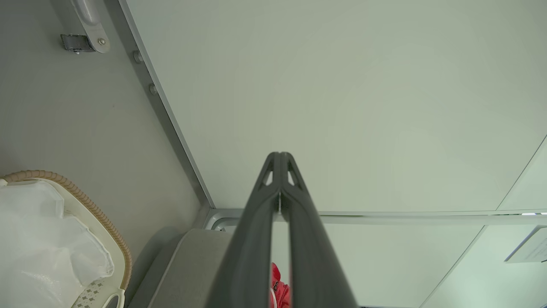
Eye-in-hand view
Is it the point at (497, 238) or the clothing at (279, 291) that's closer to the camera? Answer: clothing at (279, 291)
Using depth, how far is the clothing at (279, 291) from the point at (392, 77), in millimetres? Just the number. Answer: 668
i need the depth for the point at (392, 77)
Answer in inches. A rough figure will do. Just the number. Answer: 20
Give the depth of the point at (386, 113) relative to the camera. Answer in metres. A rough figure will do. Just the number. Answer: 0.56
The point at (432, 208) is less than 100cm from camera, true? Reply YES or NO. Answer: YES
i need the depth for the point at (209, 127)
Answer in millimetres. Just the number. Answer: 673
